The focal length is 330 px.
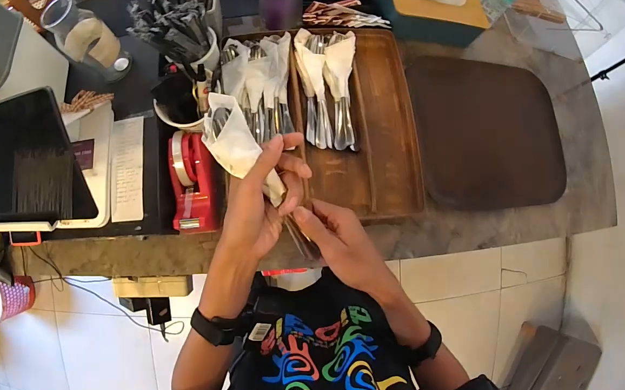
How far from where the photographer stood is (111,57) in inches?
16.09

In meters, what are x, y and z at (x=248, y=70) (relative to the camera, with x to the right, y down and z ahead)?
(-0.106, -0.222, 0.548)

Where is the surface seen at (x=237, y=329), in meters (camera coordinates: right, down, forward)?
(-0.083, 0.155, 0.353)

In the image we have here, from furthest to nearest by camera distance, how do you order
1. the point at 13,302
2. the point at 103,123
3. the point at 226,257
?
the point at 13,302
the point at 103,123
the point at 226,257

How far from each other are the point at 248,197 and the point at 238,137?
62 millimetres

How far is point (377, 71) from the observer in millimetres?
613

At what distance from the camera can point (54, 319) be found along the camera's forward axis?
4.503 feet

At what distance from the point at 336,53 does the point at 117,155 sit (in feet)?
1.353

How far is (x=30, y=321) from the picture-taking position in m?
1.355

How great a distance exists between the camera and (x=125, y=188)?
1.481 ft

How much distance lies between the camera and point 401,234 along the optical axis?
0.577m

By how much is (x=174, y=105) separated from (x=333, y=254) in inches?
12.99

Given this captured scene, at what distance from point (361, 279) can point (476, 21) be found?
1.876 ft

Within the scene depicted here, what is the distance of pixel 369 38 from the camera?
0.616m

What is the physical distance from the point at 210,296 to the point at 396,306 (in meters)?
0.209

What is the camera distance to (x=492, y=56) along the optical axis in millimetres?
650

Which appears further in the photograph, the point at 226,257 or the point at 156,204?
the point at 156,204

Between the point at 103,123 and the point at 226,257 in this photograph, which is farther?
the point at 103,123

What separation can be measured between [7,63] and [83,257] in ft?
1.335

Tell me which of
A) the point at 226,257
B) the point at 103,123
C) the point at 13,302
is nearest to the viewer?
the point at 226,257

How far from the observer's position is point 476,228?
0.597 metres

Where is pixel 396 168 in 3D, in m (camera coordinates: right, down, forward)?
(0.154, -0.048, 0.591)

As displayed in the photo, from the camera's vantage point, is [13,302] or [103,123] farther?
[13,302]
